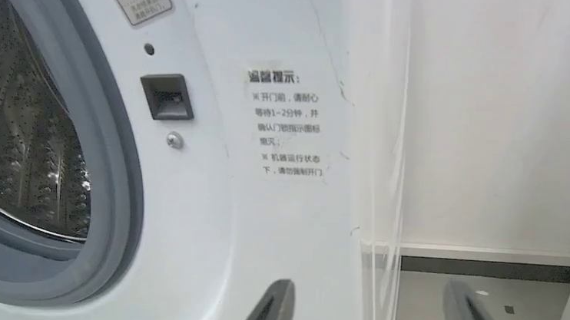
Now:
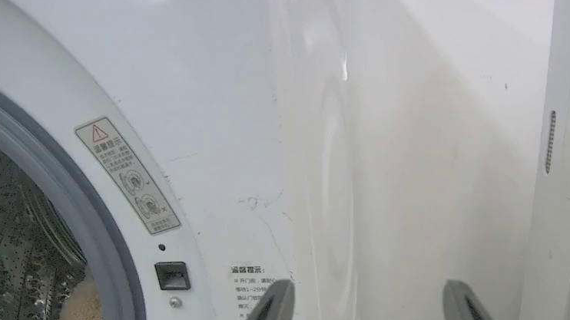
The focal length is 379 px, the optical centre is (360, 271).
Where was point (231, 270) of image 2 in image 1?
[249, 78]
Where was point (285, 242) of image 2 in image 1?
[334, 25]
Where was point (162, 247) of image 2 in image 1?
[150, 49]
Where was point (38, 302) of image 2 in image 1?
[51, 174]
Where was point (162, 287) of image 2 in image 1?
[154, 115]
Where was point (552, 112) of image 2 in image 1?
out of view
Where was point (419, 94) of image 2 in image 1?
out of view
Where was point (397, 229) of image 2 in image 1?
[457, 112]
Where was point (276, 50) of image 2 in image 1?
out of view
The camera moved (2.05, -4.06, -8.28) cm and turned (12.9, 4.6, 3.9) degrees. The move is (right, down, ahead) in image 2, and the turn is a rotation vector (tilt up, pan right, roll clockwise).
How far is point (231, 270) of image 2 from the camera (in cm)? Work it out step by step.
Same point in image 1: (249, 78)
Lens distortion: small
Corrected for the turn = (249, 78) rotated by (-12.9, -4.6, -3.9) degrees = (216, 181)
Disparity in y = 181 - 270 = -89 px
Pixels from centre = 181 - 271 = -90 px
Depth = (focal length * move down - pixels from centre * move ahead) / disparity = (379 * (-4.06) - (-90) * (-8.28)) / (-89) = (-1538.74 - 745.2) / (-89) = -2283.94 / (-89) = 25.7 cm
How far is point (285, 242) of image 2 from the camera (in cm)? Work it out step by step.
Same point in image 1: (334, 25)
Lens distortion: small
Corrected for the turn = (334, 25) rotated by (-12.9, -4.6, -3.9) degrees = (295, 134)
Disparity in y = 134 - 242 = -108 px
Pixels from centre = 134 - 271 = -137 px
Depth = (focal length * move down - pixels from centre * move ahead) / disparity = (379 * (-4.06) - (-137) * (-8.28)) / (-108) = (-1538.74 - 1134.36) / (-108) = -2673.1 / (-108) = 24.8 cm
